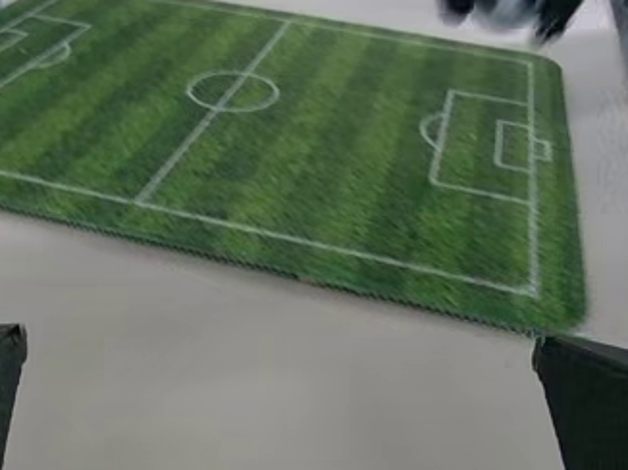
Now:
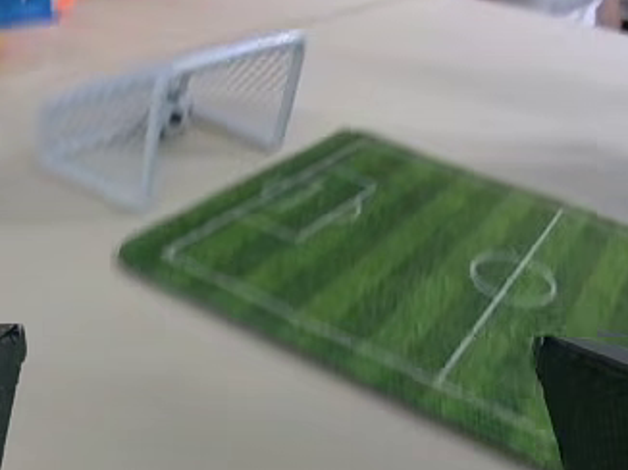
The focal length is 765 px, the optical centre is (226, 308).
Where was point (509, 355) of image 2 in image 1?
[221, 160]
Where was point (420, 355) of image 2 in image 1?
[122, 178]
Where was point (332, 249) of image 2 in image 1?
[31, 94]
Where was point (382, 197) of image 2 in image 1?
[96, 34]
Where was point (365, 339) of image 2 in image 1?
[60, 175]
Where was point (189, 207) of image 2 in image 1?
out of view
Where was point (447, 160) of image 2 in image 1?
out of view
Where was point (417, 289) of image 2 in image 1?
[124, 117]
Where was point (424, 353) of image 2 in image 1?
[127, 175]
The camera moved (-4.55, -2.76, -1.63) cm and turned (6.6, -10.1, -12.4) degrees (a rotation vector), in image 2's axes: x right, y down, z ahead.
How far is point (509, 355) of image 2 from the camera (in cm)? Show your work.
Same point in image 1: (221, 160)
Lens distortion: small
Without the rotation = (221, 160) rotated by (-6.6, 10.1, 12.4) degrees = (378, 265)
Parallax in x = 378 − 509 = -131 px
Pixels from centre = 378 − 226 = 152 px
Depth = (focal length × move right − pixels from centre × move ahead) / parallax = (765 × (-4.55) − 152 × (-1.63)) / (-131) = (-3480.75 − (-247.76)) / (-131) = -3232.99 / (-131) = 24.7 cm
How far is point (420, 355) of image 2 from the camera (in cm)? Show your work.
Same point in image 1: (122, 178)
Lens distortion: small
Without the rotation = (122, 178) rotated by (-6.6, 10.1, 12.4) degrees = (277, 263)
Parallax in x = 277 − 420 = -143 px
Pixels from centre = 277 − 226 = 51 px
Depth = (focal length × move right − pixels from centre × move ahead) / parallax = (765 × (-4.55) − 51 × (-1.63)) / (-143) = (-3480.75 − (-83.13)) / (-143) = -3397.62 / (-143) = 23.8 cm
